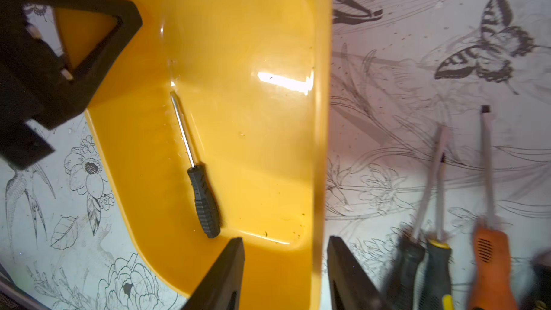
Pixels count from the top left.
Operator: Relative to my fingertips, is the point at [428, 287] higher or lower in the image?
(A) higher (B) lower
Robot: B
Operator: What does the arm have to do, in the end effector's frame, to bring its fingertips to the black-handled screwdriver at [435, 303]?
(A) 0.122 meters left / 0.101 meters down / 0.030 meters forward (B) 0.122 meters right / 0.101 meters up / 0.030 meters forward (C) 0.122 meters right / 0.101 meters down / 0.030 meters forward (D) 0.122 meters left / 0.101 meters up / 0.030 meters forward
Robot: C
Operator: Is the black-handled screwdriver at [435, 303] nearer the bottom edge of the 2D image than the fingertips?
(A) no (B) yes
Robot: B
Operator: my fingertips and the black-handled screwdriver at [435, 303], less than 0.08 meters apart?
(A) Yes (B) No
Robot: B
